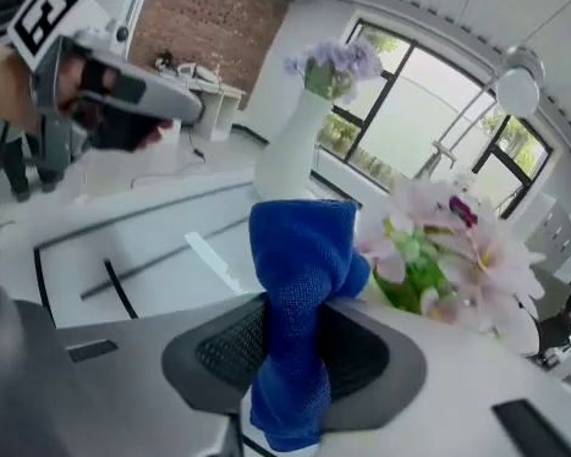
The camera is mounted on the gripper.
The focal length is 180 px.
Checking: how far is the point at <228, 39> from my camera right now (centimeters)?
174.9
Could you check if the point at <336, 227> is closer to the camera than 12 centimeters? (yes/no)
Yes
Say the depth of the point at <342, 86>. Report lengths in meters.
0.214
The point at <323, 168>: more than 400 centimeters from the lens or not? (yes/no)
No
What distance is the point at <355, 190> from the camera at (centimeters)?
261.4
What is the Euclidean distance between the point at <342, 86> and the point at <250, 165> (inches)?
92.7
